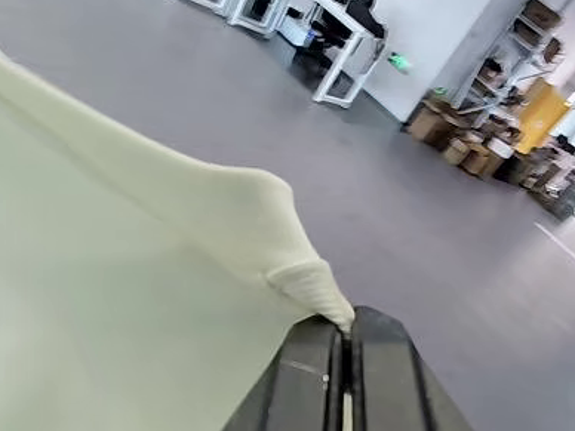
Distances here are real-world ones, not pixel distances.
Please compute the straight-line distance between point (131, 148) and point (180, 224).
1.9 cm.
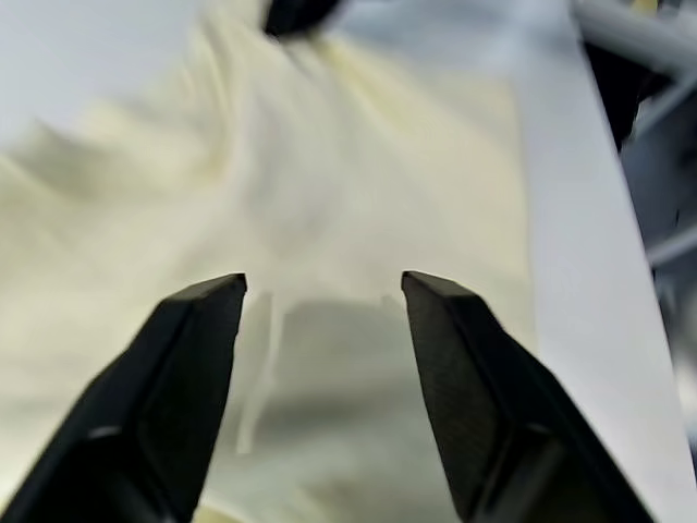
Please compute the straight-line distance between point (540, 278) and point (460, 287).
11.2 cm.
